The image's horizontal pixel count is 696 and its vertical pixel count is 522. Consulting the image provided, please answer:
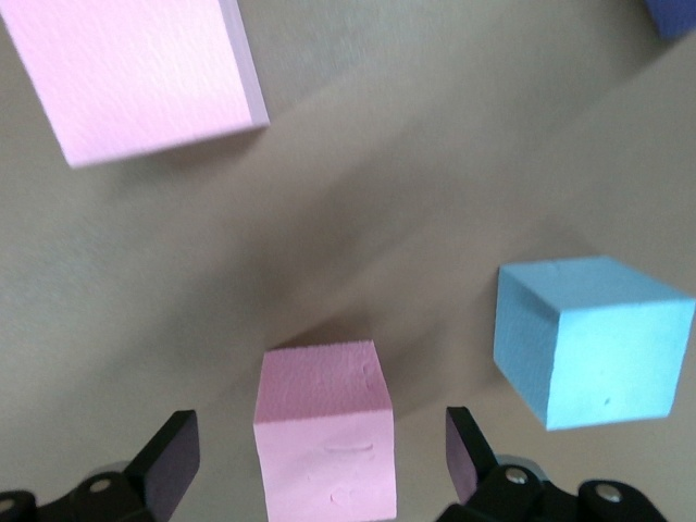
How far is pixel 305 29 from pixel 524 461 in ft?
0.908

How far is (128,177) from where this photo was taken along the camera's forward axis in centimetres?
19.0

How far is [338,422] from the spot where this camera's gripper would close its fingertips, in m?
0.015

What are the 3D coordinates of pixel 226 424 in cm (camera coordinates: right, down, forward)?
(-7.0, 9.2, 23.8)

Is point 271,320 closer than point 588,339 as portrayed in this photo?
No

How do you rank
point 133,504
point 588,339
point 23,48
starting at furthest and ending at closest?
point 588,339 > point 23,48 > point 133,504

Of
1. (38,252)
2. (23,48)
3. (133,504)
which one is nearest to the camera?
(133,504)

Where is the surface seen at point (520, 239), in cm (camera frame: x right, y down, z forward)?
(8.9, -1.2, 21.9)

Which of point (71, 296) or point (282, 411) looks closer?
point (282, 411)

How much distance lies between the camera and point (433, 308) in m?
0.227

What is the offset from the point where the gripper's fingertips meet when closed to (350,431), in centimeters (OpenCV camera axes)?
(1.1, 1.1, 1.3)

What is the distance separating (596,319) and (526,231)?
0.061m

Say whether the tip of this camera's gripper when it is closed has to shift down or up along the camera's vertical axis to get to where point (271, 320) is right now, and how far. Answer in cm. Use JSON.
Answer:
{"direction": "up", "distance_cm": 3.0}

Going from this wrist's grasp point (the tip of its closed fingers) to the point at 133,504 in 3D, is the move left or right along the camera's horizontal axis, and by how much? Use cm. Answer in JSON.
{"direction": "left", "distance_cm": 3.8}

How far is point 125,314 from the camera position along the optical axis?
21.1 centimetres

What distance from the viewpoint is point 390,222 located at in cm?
20.9

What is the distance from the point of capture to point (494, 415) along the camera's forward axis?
254 millimetres

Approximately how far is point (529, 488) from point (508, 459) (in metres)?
0.191

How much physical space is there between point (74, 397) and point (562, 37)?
0.302 meters

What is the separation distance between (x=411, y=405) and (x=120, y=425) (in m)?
0.164

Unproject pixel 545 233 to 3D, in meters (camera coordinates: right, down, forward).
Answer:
(0.102, -0.015, 0.219)

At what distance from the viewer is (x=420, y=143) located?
19.8cm

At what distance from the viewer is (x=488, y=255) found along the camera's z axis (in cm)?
22.0

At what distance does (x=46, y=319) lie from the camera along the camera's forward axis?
0.681 ft

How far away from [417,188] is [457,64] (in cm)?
5.8

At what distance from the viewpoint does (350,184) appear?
20.1 centimetres
